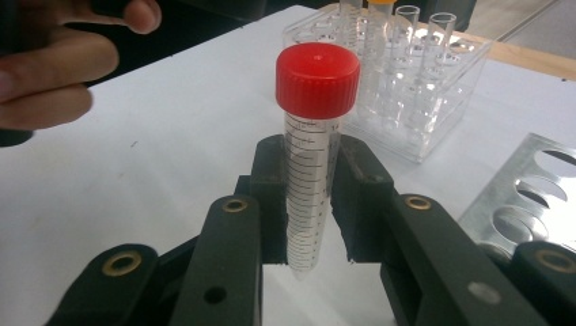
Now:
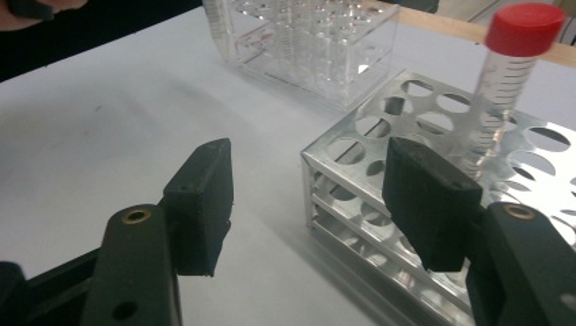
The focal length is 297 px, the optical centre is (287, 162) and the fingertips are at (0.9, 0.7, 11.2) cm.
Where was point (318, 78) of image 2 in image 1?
[386, 120]
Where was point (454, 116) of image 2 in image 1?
out of view
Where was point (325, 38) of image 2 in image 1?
[404, 80]
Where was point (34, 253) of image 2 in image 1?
out of view
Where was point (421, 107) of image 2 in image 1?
out of view
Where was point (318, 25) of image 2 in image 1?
[396, 63]
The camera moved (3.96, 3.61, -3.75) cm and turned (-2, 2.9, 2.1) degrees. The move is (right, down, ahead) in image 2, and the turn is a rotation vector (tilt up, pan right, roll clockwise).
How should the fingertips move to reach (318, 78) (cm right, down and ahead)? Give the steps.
Same point in image 1: (386, 120)
Lens distortion: small
Without the rotation = (386, 120) rotated by (2, -2.9, -2.1) degrees = (368, 107)
Shift in x = 368 - 318 = 50 px
Pixels from centre = 368 - 287 = 81 px
Depth = (focal length * move right - pixels from centre * move ahead) / shift = (297 * 3.96 - 81 * (-3.75)) / 50 = (1176.12 - (-303.75)) / 50 = 1479.87 / 50 = 29.6 cm
Right of the camera = (x - centre x) * depth / focal length = (318 - 287) * 29.6 / 297 = 3.1 cm
Down from the camera = (y - centre y) * depth / focal length = (78 - 162) * 29.6 / 297 = -8.4 cm
Offset = (right, down, depth) - fingertips = (3.1, -8.4, 29.6) - (0.9, 0.7, 11.2) = (2.2, -9.1, 18.4) cm
Between the fingers? no
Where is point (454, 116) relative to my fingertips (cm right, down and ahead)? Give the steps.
Same point in image 1: out of view, so can't triangulate
Depth: about 15.9 cm
Right of the camera = (x - centre x) * depth / focal length = (454 - 287) * 15.9 / 297 = 8.9 cm
Down from the camera = (y - centre y) * depth / focal length = (116 - 162) * 15.9 / 297 = -2.5 cm
Offset = (right, down, depth) - fingertips = (8.9, -2.5, 15.9) - (0.9, 0.7, 11.2) = (8.0, -3.2, 4.7) cm
Between the fingers? no
